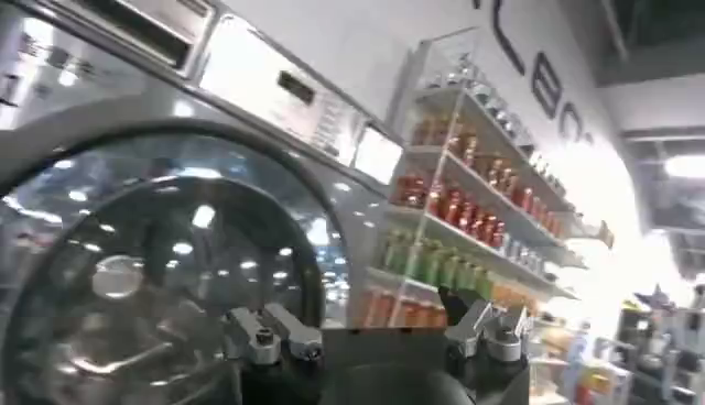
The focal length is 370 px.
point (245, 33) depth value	51.8 centimetres
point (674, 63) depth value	367.2 centimetres
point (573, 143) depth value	379.6 centimetres
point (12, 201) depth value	39.8 centimetres
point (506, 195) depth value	225.3 centimetres
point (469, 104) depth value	180.8 centimetres
